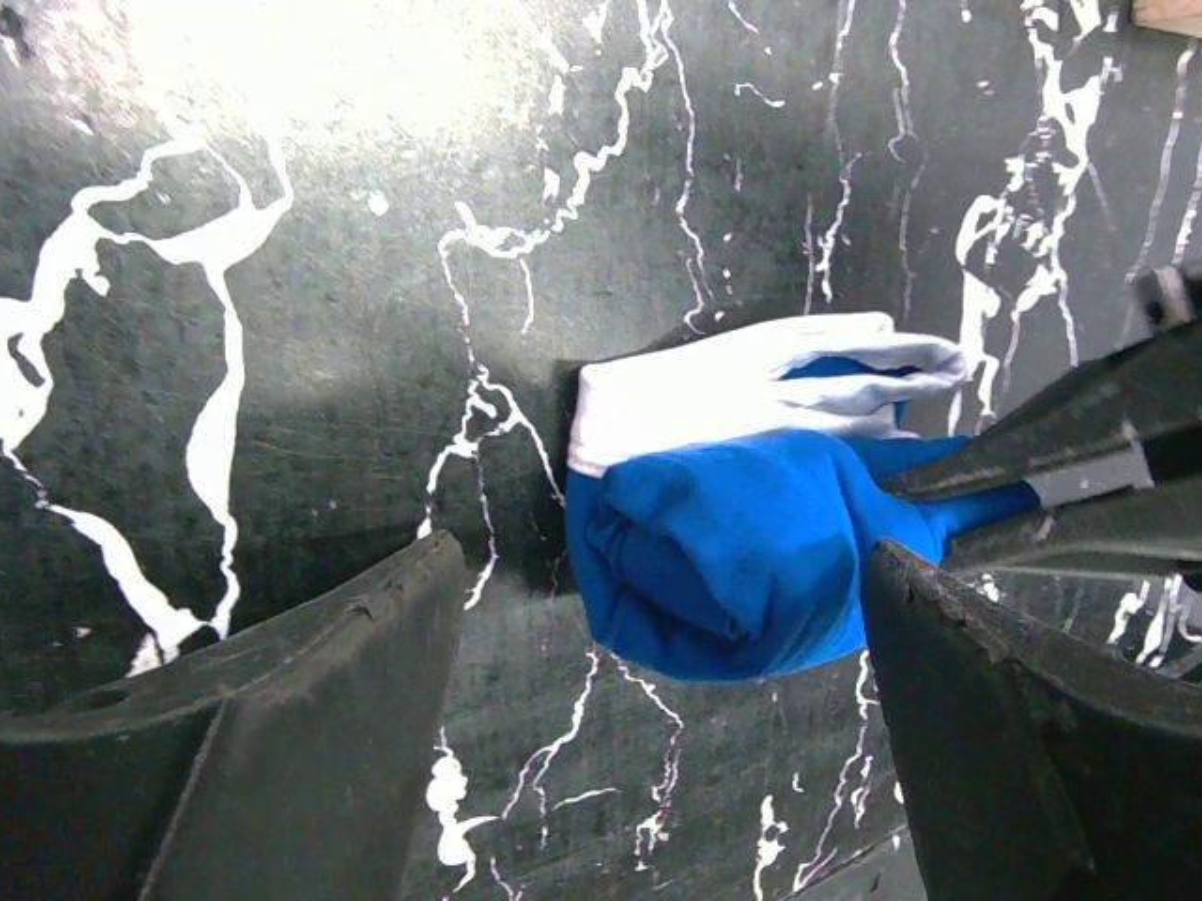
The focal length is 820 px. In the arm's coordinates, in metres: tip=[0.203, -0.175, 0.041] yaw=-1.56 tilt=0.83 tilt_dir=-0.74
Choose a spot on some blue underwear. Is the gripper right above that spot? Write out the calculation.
Blue underwear: at (737, 554)
Where the gripper would land: (659, 554)
Gap right in the picture: about 0.006 m
Gap up in the picture: about 0.003 m
Picture right, in the arm's axes = (cos(yaw), sin(yaw)) = (cos(-1.56), sin(-1.56)) = (0.011, -1.000)
Picture up, in the arm's axes = (-sin(yaw), cos(yaw)) = (1.000, 0.011)
Move = gap right * picture right + gap up * picture up = 0.006 * (0.011, -1.000) + 0.003 * (1.000, 0.011) = (0.003, -0.006) m
Target = tip + move = (0.203, -0.175) + (0.003, -0.006) = (0.206, -0.181) m
Distance to move = sqrt(0.003^2 + (-0.006)^2) = 0.007 m
Lined up (within 0.02 m)? 0.007 < 0.02, so yes
